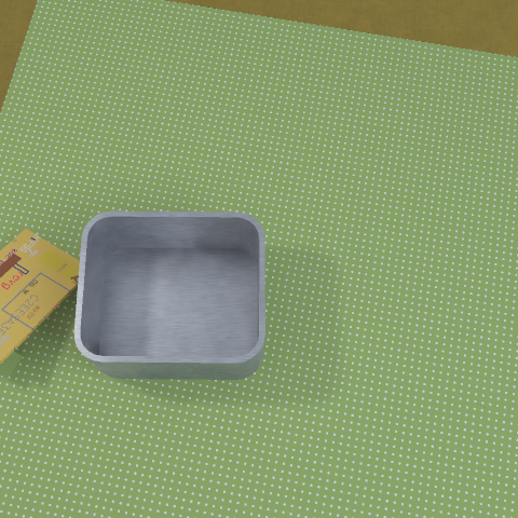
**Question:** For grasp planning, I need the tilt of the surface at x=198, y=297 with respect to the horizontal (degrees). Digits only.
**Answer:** 0

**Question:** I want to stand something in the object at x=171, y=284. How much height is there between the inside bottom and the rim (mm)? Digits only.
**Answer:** 108

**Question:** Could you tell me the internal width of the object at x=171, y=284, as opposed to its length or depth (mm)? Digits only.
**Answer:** 156

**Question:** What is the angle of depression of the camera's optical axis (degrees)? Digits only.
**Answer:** 72

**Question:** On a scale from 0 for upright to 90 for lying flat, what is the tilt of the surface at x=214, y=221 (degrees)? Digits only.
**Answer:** 1

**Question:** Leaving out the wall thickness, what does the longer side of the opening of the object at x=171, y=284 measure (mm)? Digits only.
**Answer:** 189

